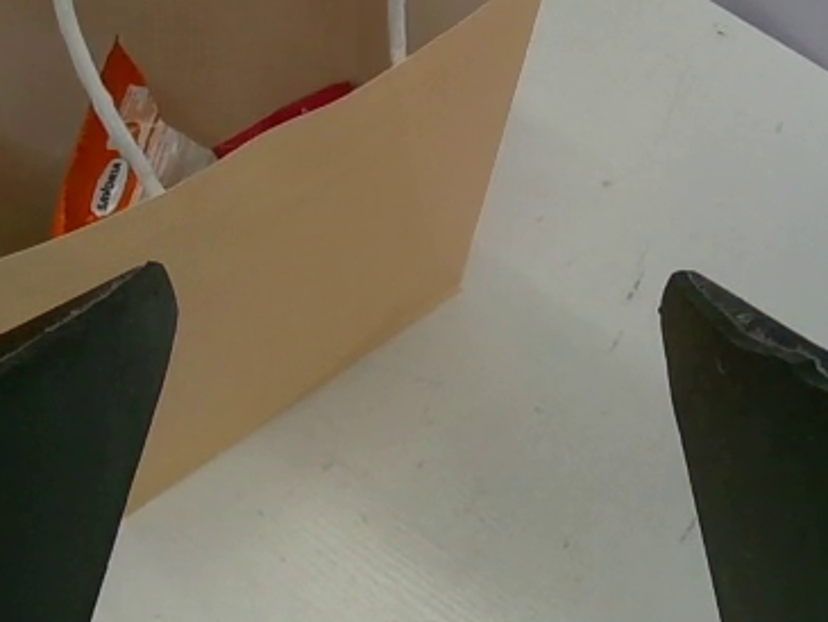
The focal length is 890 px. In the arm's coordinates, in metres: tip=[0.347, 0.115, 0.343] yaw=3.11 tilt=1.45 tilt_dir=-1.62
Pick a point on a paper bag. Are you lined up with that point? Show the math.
Paper bag: pixel (314, 241)
Going straight down, the gripper lands at: (351, 584)
Gap right in the image ≈ -0.024 m
Gap up in the image ≈ 0.080 m
Image right, in the arm's axes = (cos(yaw), sin(yaw)) = (cos(3.11), sin(3.11)) = (-1.000, 0.032)
Image up, in the arm's axes = (-sin(yaw), cos(yaw)) = (-0.032, -1.000)
Move = gap right · image right + gap up · image up = -0.024 · (-1.000, 0.032) + 0.080 · (-0.032, -1.000) = (0.021, -0.081) m
New position = tip + move = (0.347, 0.115) + (0.021, -0.081) = (0.368, 0.034) m
Distance to move = √(0.021² + (-0.081)²) = 0.084 m
Lined up (within 0.02 m)? 0.084 ≥ 0.02, so no
